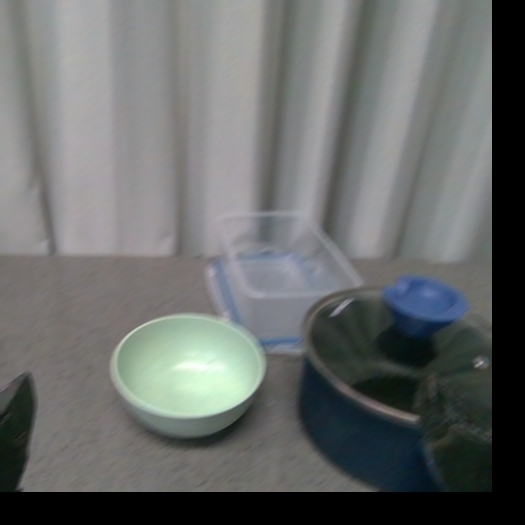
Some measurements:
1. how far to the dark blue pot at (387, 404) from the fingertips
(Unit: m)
Distance from the claw tips to the dark blue pot at (387, 404) is estimated at 0.259 m.
